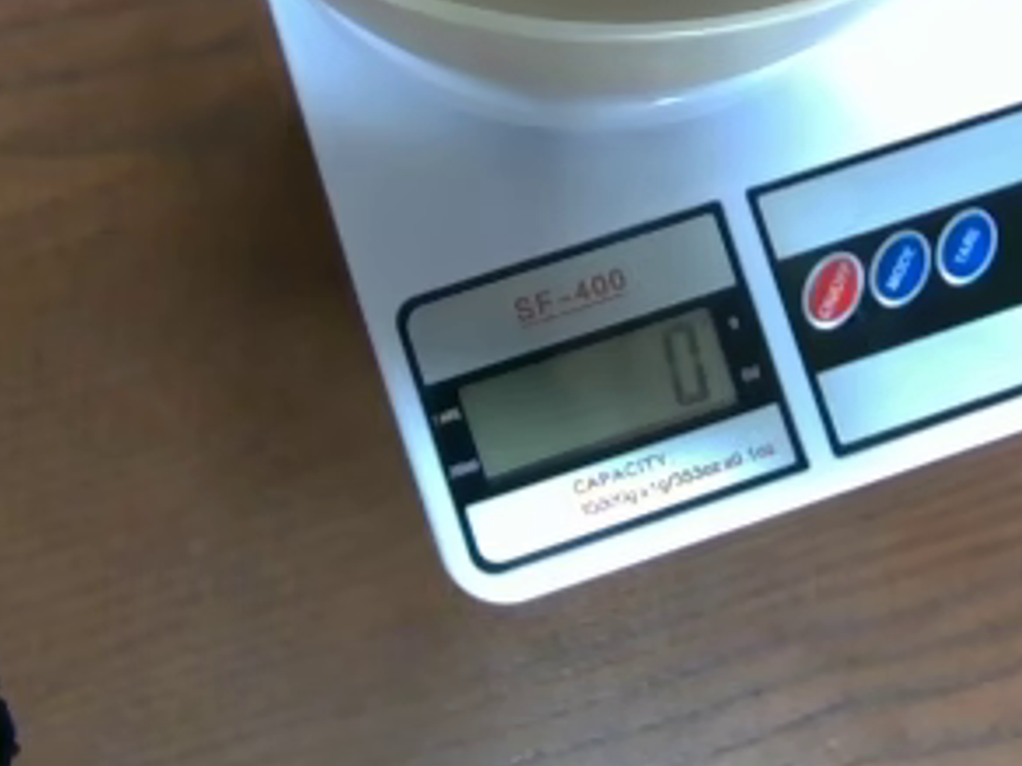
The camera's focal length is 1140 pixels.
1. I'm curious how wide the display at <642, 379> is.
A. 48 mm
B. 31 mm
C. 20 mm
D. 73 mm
C
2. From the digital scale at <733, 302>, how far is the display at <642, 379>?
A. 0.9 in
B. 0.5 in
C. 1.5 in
A
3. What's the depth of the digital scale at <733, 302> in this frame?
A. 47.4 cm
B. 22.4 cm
B
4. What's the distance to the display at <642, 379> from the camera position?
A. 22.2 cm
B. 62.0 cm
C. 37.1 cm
A
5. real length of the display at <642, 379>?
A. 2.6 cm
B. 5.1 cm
B
